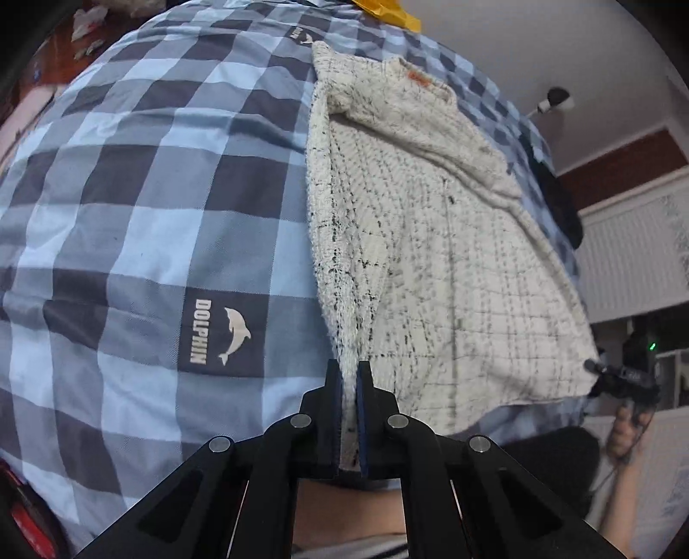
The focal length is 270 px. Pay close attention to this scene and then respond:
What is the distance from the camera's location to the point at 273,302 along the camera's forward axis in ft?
0.796

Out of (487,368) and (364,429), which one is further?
(487,368)

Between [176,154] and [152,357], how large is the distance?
21.6 cm

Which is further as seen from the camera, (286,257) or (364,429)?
(286,257)

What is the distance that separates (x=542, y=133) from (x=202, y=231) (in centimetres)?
298.8

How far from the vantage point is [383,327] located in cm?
28.1

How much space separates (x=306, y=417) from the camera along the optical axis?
82 mm

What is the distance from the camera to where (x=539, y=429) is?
45.7cm

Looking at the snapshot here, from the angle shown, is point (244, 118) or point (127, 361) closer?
point (127, 361)

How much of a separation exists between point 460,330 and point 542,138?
1235 millimetres

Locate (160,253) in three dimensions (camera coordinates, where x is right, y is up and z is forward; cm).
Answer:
(-17.5, 4.2, 19.9)

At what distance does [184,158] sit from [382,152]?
0.265 metres

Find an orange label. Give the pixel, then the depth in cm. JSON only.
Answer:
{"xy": [416, 78], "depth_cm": 46.5}

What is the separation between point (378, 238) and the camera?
0.302m

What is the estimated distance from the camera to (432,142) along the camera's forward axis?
0.397 meters

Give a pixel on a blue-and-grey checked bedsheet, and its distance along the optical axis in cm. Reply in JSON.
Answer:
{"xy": [151, 207], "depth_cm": 19.9}

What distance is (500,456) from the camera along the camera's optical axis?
2.36 inches

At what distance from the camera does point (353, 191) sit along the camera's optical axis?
30.0 centimetres

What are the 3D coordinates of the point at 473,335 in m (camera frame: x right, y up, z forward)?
(0.176, -0.052, 0.345)
